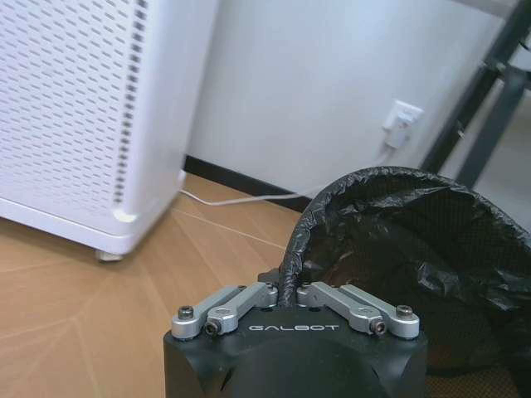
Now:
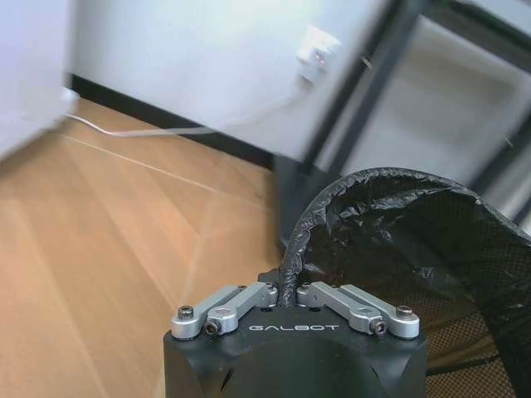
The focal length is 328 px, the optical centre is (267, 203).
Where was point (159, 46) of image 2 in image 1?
[253, 124]
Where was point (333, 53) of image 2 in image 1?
[416, 121]
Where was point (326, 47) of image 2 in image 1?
[409, 116]
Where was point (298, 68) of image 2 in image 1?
[383, 137]
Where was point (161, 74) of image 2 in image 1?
[253, 147]
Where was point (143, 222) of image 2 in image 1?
hidden
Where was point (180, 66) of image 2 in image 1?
[270, 140]
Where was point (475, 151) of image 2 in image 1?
out of view
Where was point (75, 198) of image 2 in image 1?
[193, 270]
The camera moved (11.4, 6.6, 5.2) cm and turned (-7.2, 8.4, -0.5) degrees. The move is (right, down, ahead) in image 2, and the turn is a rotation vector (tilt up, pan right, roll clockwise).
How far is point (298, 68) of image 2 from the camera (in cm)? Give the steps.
Same point in image 1: (383, 137)
Lens distortion: small
Without the rotation = (383, 137) rotated by (7.2, -8.4, 0.5) degrees = (335, 97)
Shift in x = 335 - 298 = 37 px
Pixels from centre = 335 - 267 = 68 px
Depth = (focal length × move right - pixels from centre × move ahead) / shift = (328 × 11.4 - 68 × 5.2) / 37 = (3739.2 - 353.6) / 37 = 3385.6 / 37 = 91.5 cm
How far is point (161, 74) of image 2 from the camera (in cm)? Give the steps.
Same point in image 1: (253, 147)
Lens distortion: small
Without the rotation = (253, 147) rotated by (7.2, -8.4, 0.5) degrees = (204, 102)
Shift in x = 204 - 161 = 43 px
Pixels from centre = 204 - 267 = -63 px
Depth = (focal length × move right - pixels from centre × move ahead) / shift = (328 × 11.4 - (-63) × 5.2) / 43 = (3739.2 - (-327.6)) / 43 = 4066.8 / 43 = 94.6 cm
